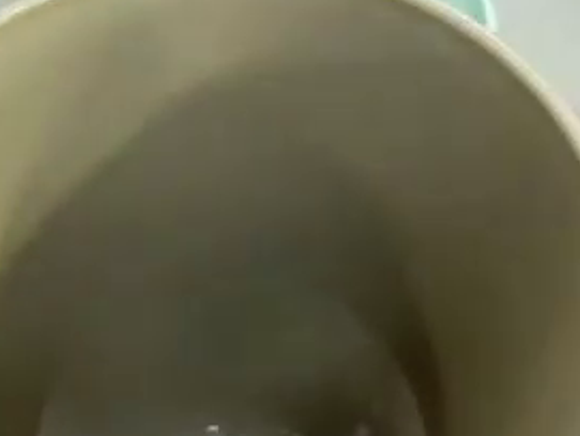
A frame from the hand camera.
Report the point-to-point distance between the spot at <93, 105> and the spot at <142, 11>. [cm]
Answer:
My estimate is 1.7 cm.
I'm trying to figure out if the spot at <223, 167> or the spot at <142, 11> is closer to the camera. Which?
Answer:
The spot at <142, 11> is in front.
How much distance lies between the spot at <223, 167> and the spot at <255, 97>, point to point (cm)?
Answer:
Just about 1.6 cm.
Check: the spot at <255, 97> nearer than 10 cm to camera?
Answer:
Nope.
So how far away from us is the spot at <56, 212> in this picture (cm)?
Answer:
I'd estimate 12.8 cm.
